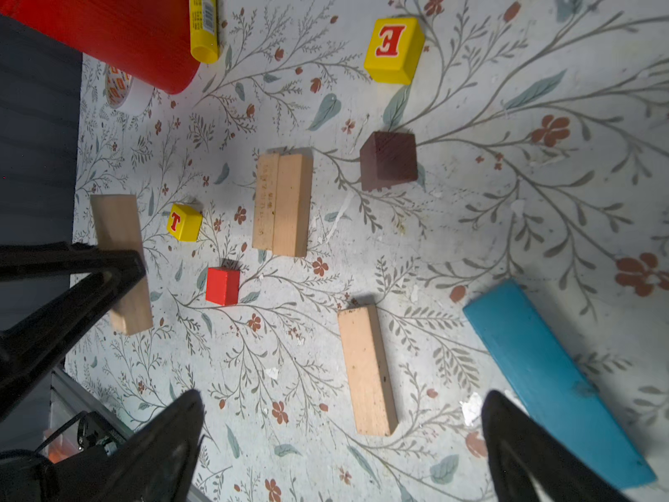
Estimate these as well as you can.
Counting only the direction the gripper points, the blue plank is ahead of the jaw tips by 2.4 cm.
To be in line with the small red cube seen at <222, 277>, the fingertips should slide 10.9 cm to the left.
For the fingers to line up with the yellow cube seen at <397, 37>, the hand should shift 3.6 cm to the right.
In the eye-in-hand camera, the up/down gap between the gripper's aim and the flowered table cover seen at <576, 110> is 8.1 cm up.
The gap from the gripper tips to the dark brown block is around 14.0 cm.
